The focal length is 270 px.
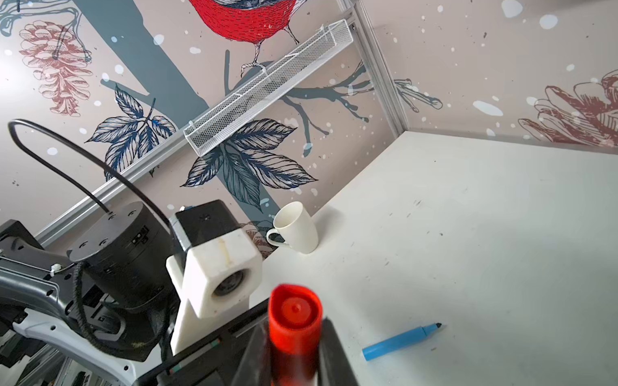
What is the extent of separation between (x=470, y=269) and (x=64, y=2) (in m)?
0.858

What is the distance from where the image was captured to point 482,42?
0.561m

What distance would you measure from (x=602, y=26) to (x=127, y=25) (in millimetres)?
830

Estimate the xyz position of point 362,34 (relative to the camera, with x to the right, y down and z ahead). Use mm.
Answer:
(146, -413, 751)

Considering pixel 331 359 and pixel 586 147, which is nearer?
pixel 331 359

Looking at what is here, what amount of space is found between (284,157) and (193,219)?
0.643 metres

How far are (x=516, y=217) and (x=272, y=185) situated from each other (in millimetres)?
540

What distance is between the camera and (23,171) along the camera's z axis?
1.712 ft

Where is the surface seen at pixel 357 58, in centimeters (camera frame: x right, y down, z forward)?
(13.9, -36.7, 78.8)

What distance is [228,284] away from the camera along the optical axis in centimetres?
13.9

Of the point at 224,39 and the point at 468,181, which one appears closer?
the point at 468,181

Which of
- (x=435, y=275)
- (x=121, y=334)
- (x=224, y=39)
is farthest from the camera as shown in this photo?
(x=224, y=39)

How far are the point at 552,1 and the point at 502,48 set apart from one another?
0.325 ft

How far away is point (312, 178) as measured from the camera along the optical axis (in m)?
0.826

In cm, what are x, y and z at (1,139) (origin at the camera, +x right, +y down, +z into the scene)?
(-60.4, -9.8, 49.4)

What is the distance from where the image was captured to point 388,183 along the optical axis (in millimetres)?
711

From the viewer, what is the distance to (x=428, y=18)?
0.609 metres

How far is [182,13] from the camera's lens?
0.574m

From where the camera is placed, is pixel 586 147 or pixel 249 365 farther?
pixel 586 147

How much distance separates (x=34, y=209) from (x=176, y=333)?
628 mm

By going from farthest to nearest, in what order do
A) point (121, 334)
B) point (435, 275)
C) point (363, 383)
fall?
point (435, 275), point (363, 383), point (121, 334)

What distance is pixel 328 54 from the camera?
658mm

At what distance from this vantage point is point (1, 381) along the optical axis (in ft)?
3.018
